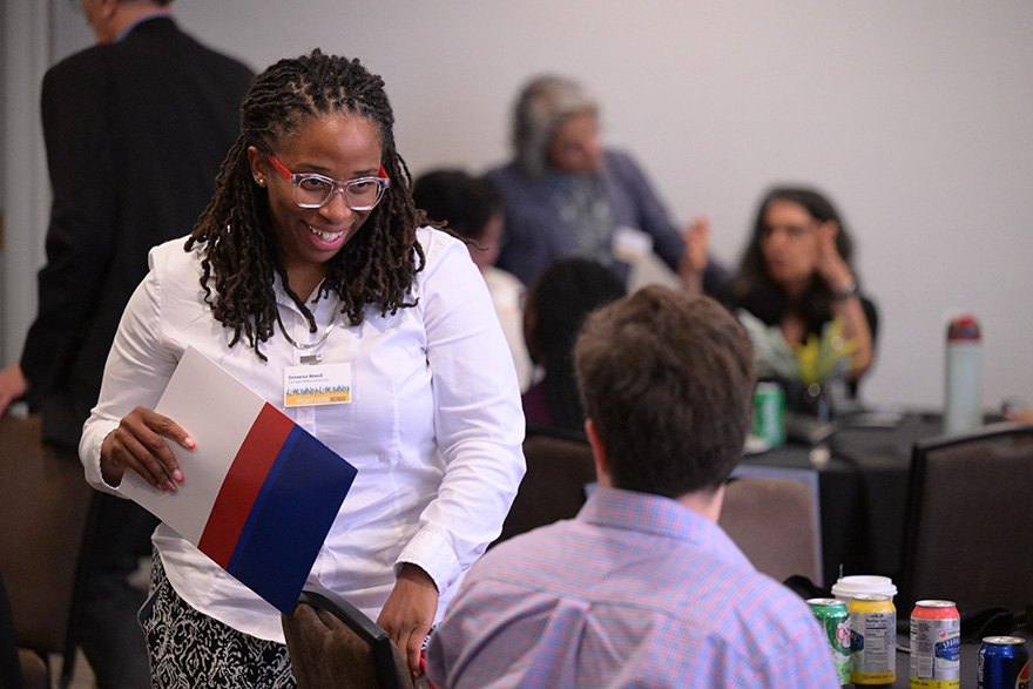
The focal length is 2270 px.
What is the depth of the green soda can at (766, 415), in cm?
667.2
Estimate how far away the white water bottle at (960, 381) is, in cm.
674.6
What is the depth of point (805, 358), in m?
7.35
